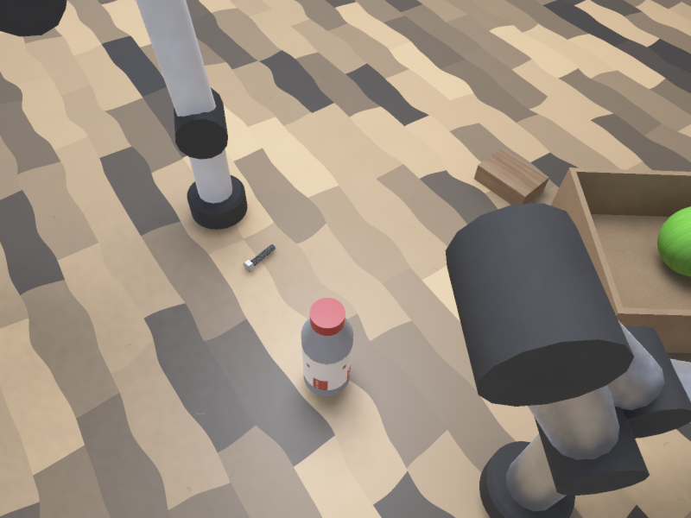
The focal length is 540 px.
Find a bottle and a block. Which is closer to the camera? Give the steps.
Bottle: pixel (326, 348), depth ≈ 46.7 cm
Block: pixel (510, 178), depth ≈ 69.6 cm
Depths: 46.7 < 69.6
Closer to the camera: bottle
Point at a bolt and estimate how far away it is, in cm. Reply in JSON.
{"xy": [258, 258], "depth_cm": 62.6}
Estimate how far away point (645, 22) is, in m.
0.990
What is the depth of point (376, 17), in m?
0.969
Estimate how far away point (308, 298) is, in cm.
60.7
